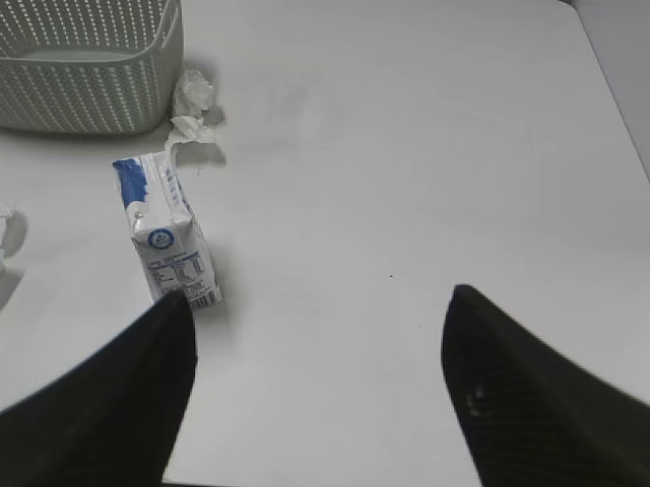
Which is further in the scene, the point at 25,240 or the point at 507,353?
the point at 25,240

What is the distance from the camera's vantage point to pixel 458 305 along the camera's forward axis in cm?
11.2

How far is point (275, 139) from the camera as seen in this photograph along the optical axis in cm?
47.7

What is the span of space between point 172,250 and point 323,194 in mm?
175

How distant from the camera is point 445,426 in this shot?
0.310m

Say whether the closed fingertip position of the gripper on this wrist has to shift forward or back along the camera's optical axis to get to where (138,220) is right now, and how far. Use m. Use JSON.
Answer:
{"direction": "forward", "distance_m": 0.153}

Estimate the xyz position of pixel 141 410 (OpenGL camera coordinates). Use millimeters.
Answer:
(-31, -31, -85)

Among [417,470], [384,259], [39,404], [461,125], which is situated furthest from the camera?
[461,125]

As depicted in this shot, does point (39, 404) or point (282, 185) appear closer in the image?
point (39, 404)

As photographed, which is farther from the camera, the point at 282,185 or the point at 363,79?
the point at 363,79

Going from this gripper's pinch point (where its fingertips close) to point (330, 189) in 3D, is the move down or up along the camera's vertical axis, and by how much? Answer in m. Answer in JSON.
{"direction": "up", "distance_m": 0.057}

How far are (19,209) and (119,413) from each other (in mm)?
404

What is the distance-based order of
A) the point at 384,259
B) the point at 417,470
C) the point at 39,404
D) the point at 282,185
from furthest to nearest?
the point at 282,185 > the point at 384,259 > the point at 417,470 > the point at 39,404

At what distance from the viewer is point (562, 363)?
0.286 feet

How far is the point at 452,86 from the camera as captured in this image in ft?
1.776

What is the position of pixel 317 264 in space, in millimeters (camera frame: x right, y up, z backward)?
(-8, -30, -386)

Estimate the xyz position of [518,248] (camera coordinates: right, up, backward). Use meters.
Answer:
(0.154, -0.018, -0.402)

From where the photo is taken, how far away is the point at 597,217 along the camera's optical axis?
1.396 ft

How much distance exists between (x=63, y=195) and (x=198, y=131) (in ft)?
0.409

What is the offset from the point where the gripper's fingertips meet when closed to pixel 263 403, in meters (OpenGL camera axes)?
(-0.039, -0.087, -0.195)

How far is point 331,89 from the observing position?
0.531 metres

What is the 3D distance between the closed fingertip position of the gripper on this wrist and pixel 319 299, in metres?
0.246

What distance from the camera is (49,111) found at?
399 millimetres

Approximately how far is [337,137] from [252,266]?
0.168 metres

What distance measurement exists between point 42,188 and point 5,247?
0.206 ft

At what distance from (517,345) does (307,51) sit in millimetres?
537

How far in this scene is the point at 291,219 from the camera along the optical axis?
41.3 centimetres
